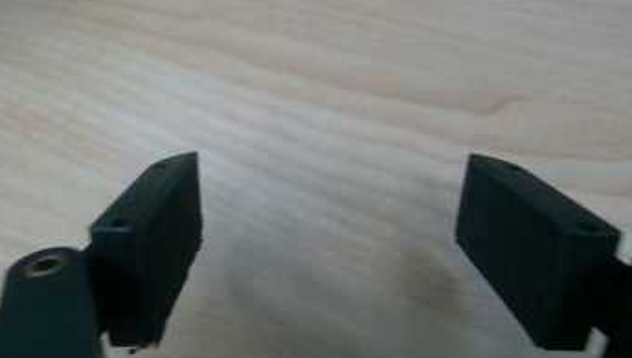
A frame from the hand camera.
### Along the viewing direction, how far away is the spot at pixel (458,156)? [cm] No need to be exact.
About 13 cm.

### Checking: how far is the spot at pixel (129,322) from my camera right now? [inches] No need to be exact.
3 in from the camera.

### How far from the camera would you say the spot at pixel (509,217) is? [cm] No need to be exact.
The depth is 8 cm.

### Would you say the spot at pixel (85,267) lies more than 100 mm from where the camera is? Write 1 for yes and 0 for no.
0

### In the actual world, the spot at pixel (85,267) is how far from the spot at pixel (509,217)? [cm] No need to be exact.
roughly 8 cm

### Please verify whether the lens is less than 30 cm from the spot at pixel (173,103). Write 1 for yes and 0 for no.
1

